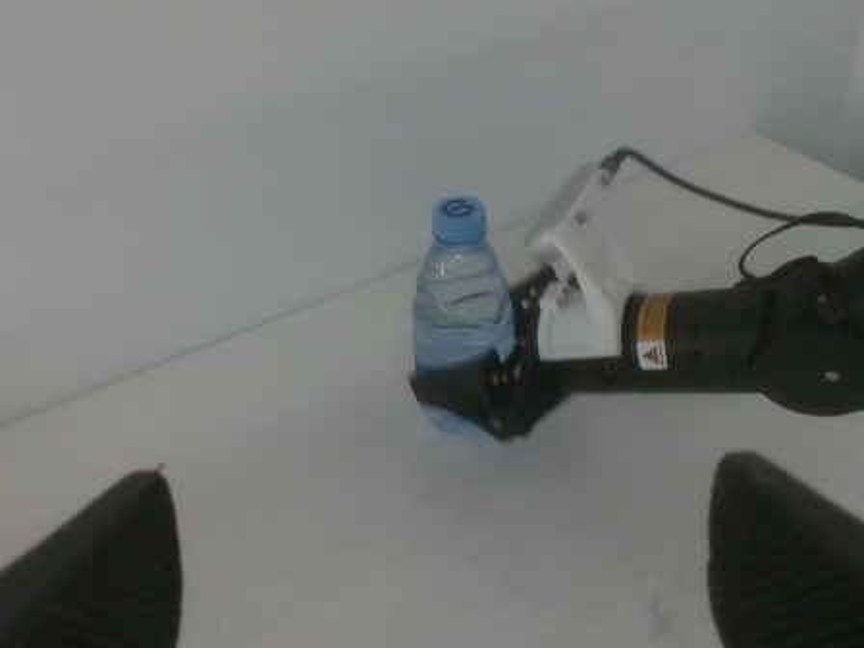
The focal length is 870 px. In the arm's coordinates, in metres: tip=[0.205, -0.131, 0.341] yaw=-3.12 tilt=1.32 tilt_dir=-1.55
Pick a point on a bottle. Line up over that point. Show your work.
Bottle: at (461, 311)
Where the gripper would land: below the image
Gap right in the image ≈ 0.017 m
Gap up in the image ≈ 0.337 m
Image right, in the arm's axes = (cos(yaw), sin(yaw)) = (cos(-3.12), sin(-3.12)) = (-1.000, -0.022)
Image up, in the arm's axes = (-sin(yaw), cos(yaw)) = (0.022, -1.000)
Move = gap right × image right + gap up × image up = 0.017 × (-1.000, -0.022) + 0.337 × (0.022, -1.000) = (-0.010, -0.337) m
Target = tip + move = (0.205, -0.131) + (-0.010, -0.337) = (0.195, -0.468) m
Distance to move = √((-0.010)² + (-0.337)²) = 0.337 m
Already lined up (within 0.02 m)? 0.337 ≥ 0.02, so no
